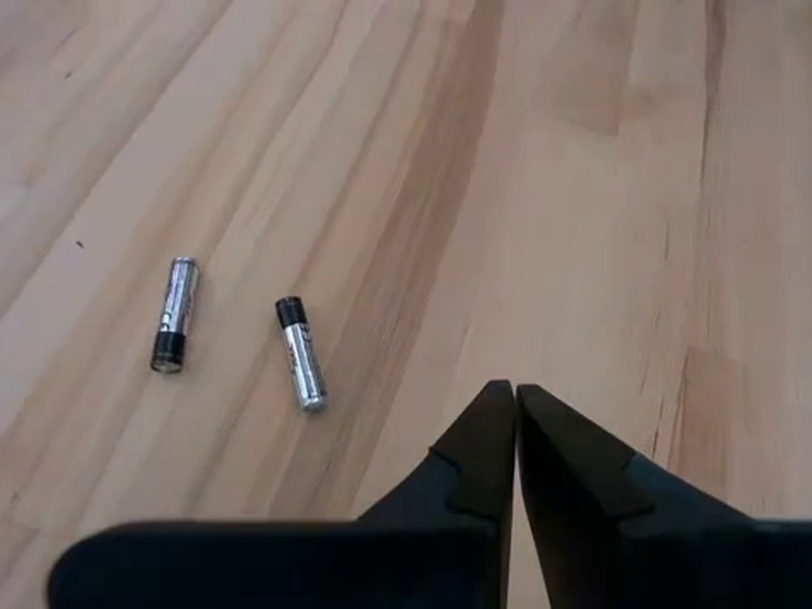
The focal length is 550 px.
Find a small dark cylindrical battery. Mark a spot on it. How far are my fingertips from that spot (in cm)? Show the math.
Where the fingertips would meet: at (511, 406), depth ≈ 11.0 cm
Small dark cylindrical battery: at (170, 347), depth ≈ 19.1 cm
Forward = object depth − fingertip depth = 19.1 − 11.0 = 8.1 cm
Right of the fingertips ≈ -11.2 cm
Down from the fingertips ≈ -0.6 cm
Distance = √(forward² + right² + down²) = √(8.1² + (-11.2)² + (-0.6)²) = 13.8 cm
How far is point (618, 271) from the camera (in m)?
0.244
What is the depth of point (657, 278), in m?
0.246
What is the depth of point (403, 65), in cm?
27.8
